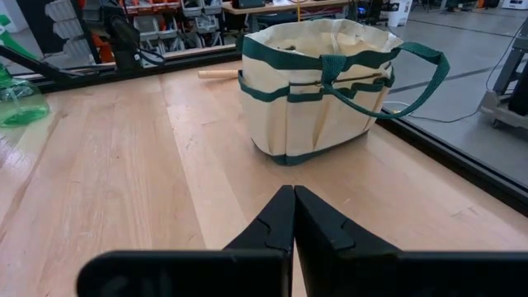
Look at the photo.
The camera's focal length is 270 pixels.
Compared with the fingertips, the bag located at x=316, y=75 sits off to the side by 1.5 inches to the right.
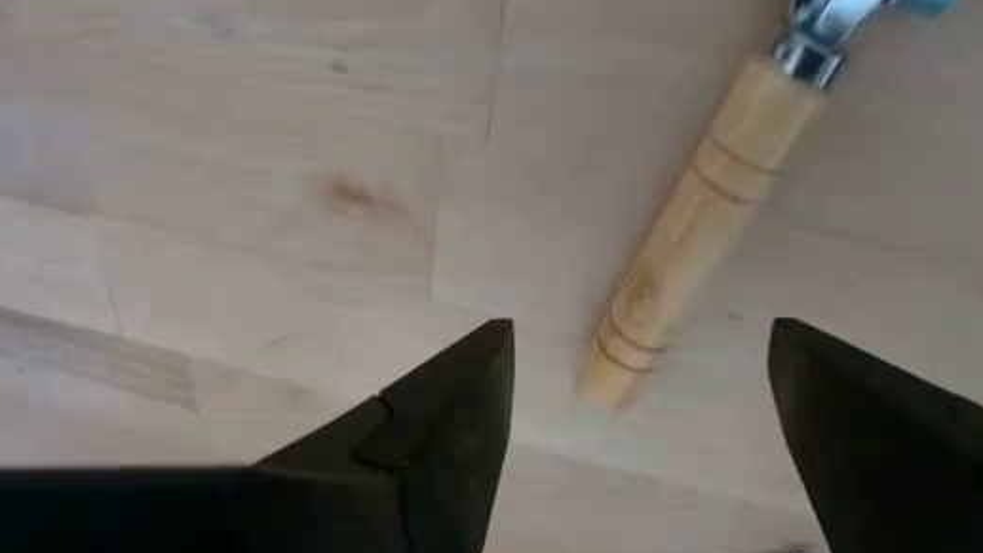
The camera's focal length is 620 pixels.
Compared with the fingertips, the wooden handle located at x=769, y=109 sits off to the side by 1.1 inches to the right.
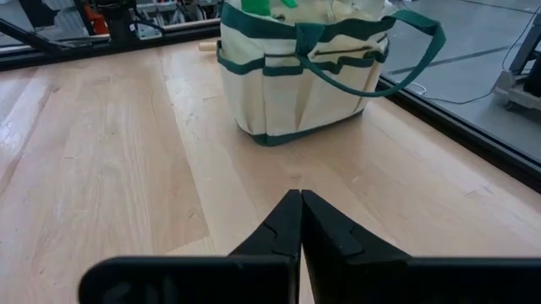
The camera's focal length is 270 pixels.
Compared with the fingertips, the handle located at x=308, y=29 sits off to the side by 0.8 inches to the right.
